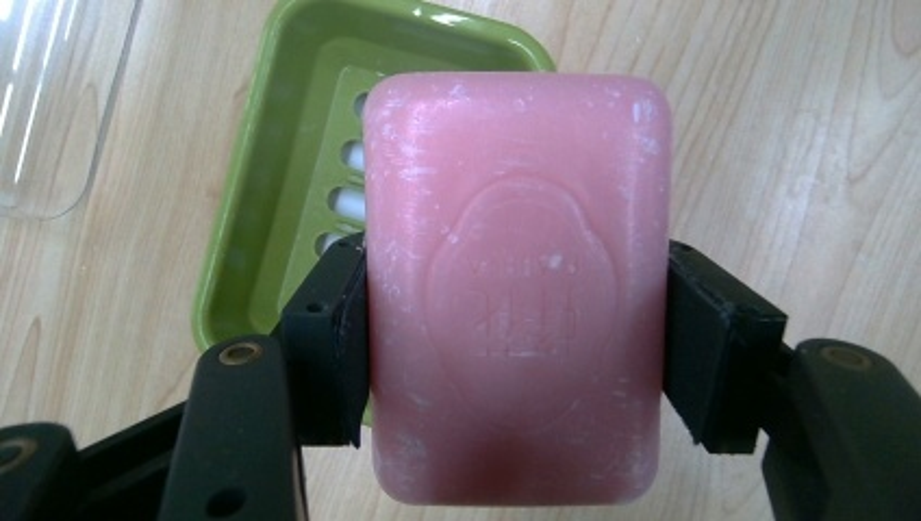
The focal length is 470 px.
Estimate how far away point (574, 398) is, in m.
0.07
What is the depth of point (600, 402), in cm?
7.2
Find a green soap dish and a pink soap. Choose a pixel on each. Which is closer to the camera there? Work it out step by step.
Green soap dish: at (337, 42), depth ≈ 15.1 cm
Pink soap: at (515, 157), depth ≈ 6.7 cm
Comparison: 6.7 < 15.1
Closer to the camera: pink soap
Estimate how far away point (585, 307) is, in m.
0.07
